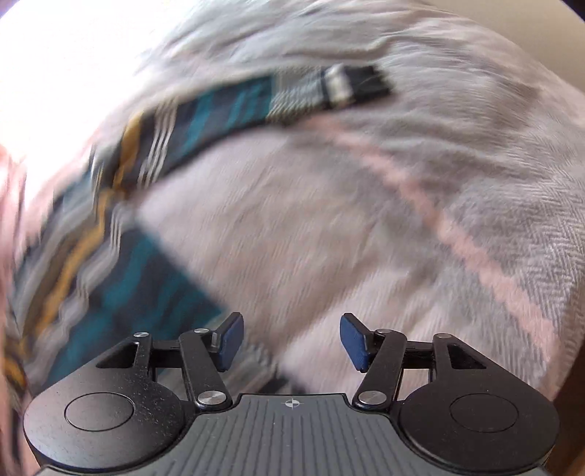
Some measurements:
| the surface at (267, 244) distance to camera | 24.4 centimetres |
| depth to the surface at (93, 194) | 37.4 centimetres |
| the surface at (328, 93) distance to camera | 31.0 centimetres |
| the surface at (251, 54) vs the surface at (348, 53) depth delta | 6.4 centimetres |
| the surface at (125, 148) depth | 36.9 centimetres |
